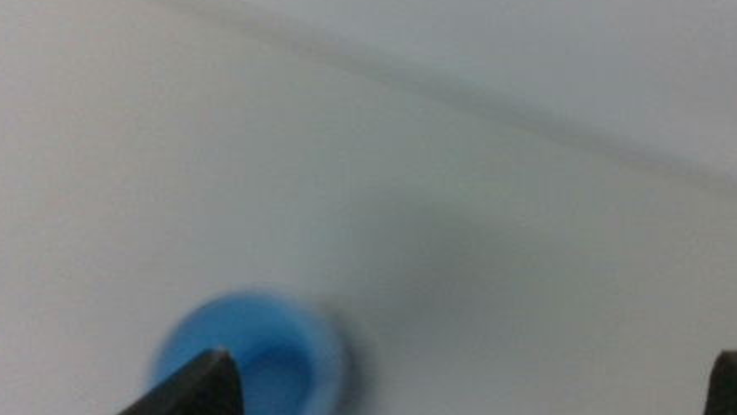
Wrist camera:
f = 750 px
line length the surface at (467, 135) to the surface at (122, 79) = 198 mm
depth at the surface at (542, 79) = 376 mm
the surface at (469, 182) depth (from camera) = 408 mm
the surface at (122, 79) depth beyond the surface at (521, 375) = 69 mm
the surface at (489, 220) depth = 400 mm
